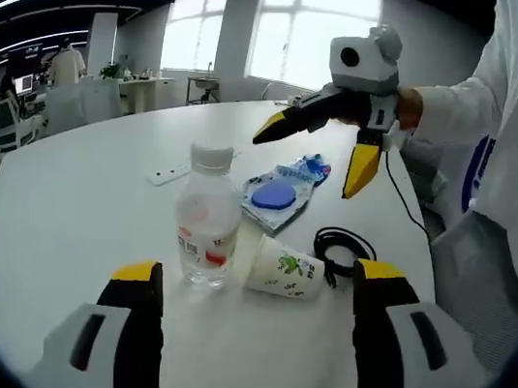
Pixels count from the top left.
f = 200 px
Question: is the white cap over 3 centimeters wide
(yes/no)
Answer: no

Question: Okay, and how long is the white cap (cm)? Just the number.
Answer: 3.0

Question: Give me the depth of the blue disc. Answer in cm. Just the number.
Answer: 40.1

Question: How much distance separates the camera from the paper cup (cm)? Just the number.
Answer: 19.8

